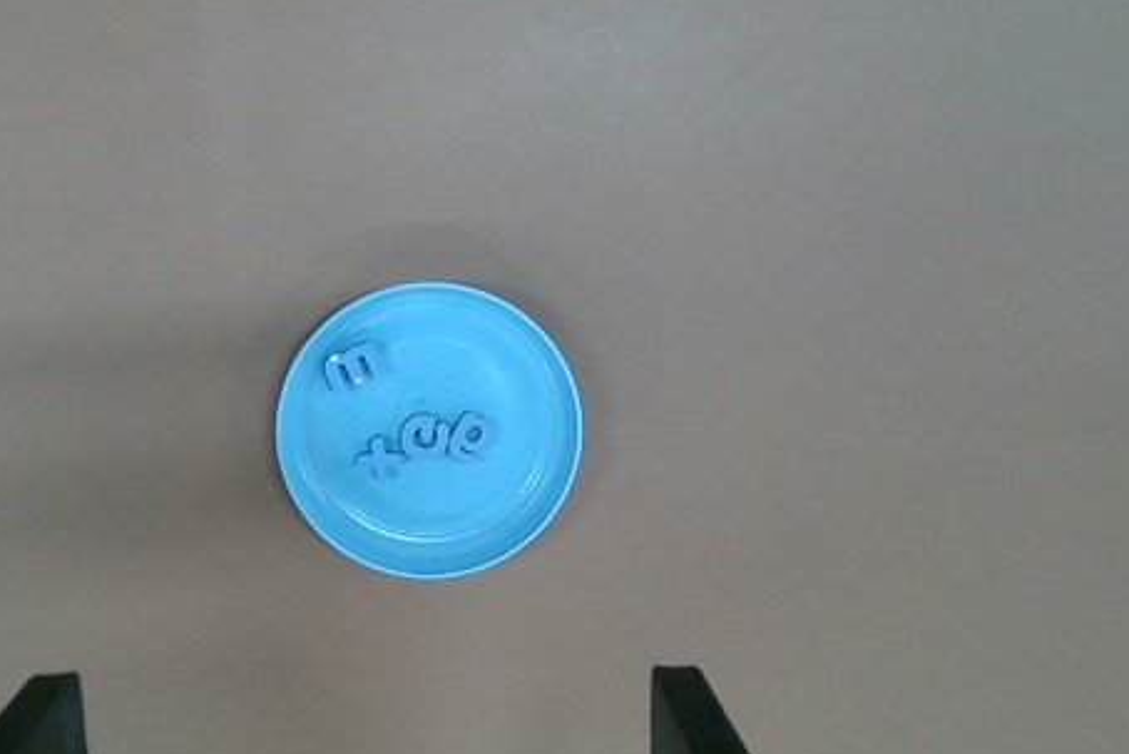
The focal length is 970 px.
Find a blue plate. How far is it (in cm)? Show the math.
Location: (428, 416)
Edge pixels: (277, 430), (580, 430)
Apparent span = 580 - 277 = 303 px
True span: about 19.6 cm
Depth = focal length * true span / apparent span = 970 * 19.6 / 303 = 62.7 cm
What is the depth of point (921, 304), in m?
0.64
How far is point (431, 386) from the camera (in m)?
0.64
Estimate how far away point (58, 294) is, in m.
0.63
